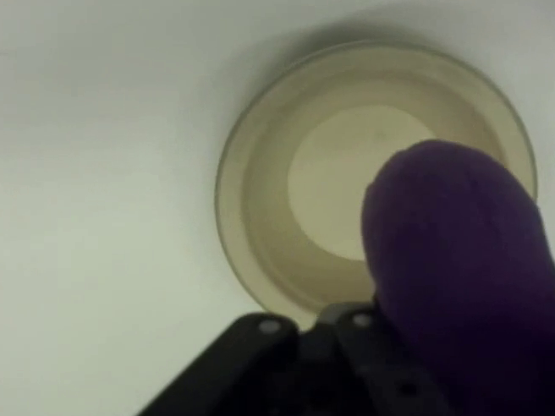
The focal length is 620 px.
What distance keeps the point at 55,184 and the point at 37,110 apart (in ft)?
0.133

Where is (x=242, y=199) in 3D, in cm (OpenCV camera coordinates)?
(-1.7, -0.4, 31.0)

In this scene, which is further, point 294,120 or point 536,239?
point 294,120

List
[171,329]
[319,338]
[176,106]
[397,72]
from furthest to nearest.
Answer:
1. [171,329]
2. [176,106]
3. [397,72]
4. [319,338]

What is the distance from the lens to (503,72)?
0.314m

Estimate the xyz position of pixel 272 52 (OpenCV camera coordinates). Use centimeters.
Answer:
(-0.2, -7.9, 31.4)

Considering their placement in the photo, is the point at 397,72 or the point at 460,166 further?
the point at 397,72

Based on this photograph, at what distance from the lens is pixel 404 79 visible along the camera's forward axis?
30.2 cm

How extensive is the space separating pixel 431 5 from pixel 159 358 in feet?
0.831

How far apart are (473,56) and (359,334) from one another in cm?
23.2

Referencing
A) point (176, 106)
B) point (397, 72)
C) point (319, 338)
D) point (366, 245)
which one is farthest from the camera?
point (176, 106)

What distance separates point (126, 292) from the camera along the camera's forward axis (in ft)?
1.197

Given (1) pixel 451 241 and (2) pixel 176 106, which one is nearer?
(1) pixel 451 241

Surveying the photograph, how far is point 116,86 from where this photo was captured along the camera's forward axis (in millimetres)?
323

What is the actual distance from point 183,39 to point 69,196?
0.106 meters

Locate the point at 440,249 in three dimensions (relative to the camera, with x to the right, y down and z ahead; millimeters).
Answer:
(35, 9, 130)

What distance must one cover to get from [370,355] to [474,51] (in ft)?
0.792

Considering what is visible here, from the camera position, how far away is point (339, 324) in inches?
4.90

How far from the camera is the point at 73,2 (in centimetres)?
30.9

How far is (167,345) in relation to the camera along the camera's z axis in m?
0.378

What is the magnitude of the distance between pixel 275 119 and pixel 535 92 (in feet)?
0.451

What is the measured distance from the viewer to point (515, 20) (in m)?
0.305

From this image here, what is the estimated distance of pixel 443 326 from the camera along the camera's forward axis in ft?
0.402
